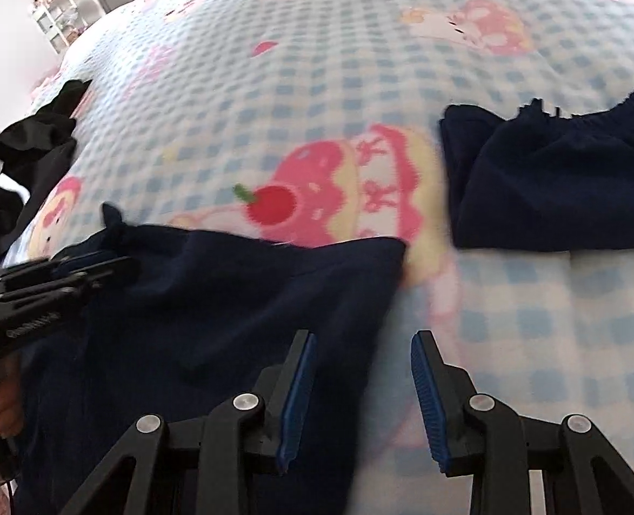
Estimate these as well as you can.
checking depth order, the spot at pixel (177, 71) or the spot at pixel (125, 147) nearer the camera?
The spot at pixel (125, 147) is in front.
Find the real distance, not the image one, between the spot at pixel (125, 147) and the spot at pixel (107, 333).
My estimate is 232 mm.
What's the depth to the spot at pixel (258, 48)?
I'd estimate 333 mm.
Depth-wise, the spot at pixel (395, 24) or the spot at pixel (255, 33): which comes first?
The spot at pixel (395, 24), by the look of it.
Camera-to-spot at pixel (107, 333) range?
Looks like 176 mm.
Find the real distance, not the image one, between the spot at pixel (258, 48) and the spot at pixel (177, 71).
Looks like 136 mm.
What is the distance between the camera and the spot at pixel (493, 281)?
The spot at pixel (493, 281) sits about 137 mm away.
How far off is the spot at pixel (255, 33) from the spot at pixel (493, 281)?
Straight line: 421 mm.
